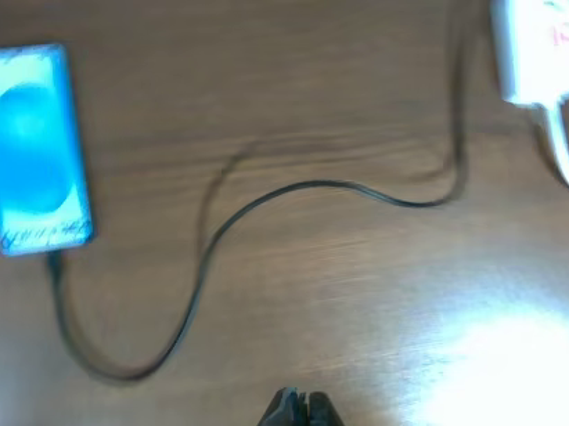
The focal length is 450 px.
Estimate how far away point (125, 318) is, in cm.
39.0
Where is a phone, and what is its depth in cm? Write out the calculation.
Position in the image: (15, 78)
Edges: (11, 49), (43, 250)
Apparent size = sqrt((43 - 11)^2 + (250 - 49)^2) = 204 px
Actual size ≈ 16.6 cm
Distance = focal length * actual size / apparent size = 450 * 16.6 / 204 = 36.6 cm
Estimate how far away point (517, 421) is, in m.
0.423
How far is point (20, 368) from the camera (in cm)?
38.8
